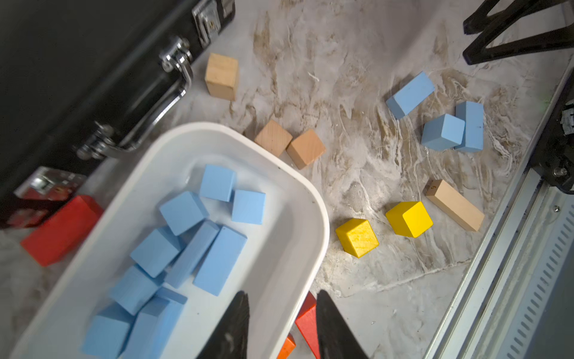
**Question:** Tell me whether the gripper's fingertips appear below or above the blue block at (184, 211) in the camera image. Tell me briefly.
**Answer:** The gripper's fingertips appear below the blue block at (184, 211) in the camera image.

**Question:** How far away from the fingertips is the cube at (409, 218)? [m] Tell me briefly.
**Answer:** 0.194 m in a straight line.

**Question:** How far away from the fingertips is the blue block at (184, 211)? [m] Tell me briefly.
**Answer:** 0.133 m in a straight line.

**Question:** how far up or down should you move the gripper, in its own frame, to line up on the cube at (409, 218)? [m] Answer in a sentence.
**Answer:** Move the gripper 0.046 m down.

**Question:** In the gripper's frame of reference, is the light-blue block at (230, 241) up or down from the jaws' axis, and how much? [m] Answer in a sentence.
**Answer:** The gripper should go 0.052 m down.

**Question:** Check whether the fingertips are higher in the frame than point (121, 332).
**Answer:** Yes.

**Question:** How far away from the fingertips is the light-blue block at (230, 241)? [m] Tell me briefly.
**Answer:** 0.123 m in a straight line.

